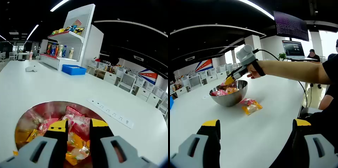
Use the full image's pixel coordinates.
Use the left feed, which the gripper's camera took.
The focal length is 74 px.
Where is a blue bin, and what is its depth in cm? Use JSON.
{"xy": [74, 69], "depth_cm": 81.7}
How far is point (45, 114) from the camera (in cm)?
17.3
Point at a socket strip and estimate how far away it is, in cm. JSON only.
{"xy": [110, 112], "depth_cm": 33.3}
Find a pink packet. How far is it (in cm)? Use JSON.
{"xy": [80, 120], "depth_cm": 17.1}
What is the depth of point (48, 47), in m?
1.182
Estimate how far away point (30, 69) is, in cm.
65.3
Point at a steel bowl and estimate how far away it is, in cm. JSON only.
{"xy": [28, 119], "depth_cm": 12.8}
